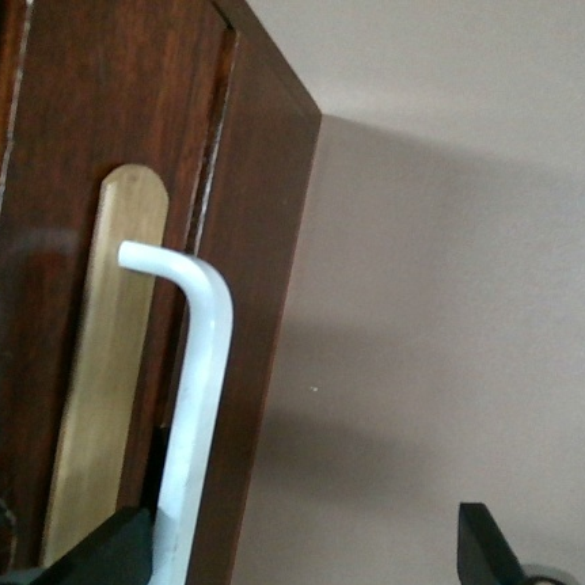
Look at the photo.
> What lateral offset do the fingertips have to make up to be aligned with the white handle in cm? Number only. Positive means left.
2.2
> wrist view, how much up or down to line the jaws with the white handle in cm? Number only. Use signs: + is up.
6.6
